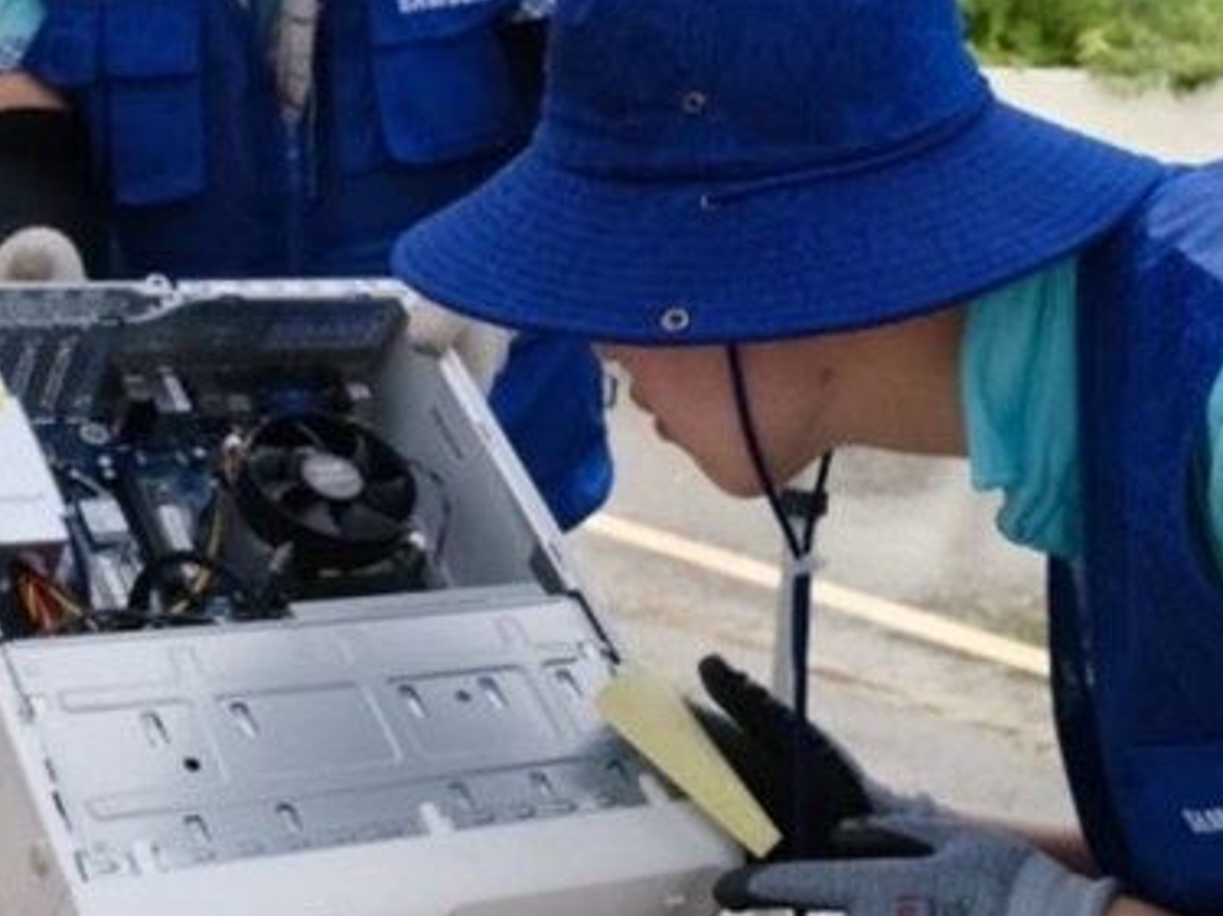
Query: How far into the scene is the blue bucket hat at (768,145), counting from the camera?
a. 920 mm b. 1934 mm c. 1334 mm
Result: c
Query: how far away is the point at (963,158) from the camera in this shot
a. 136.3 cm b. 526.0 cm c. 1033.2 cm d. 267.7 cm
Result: a
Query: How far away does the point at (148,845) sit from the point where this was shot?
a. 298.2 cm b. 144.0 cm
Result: b
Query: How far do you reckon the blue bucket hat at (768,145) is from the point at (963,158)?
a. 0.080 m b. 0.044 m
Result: a
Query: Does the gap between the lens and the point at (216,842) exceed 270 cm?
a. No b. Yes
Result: a
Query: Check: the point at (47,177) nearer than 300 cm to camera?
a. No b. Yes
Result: b
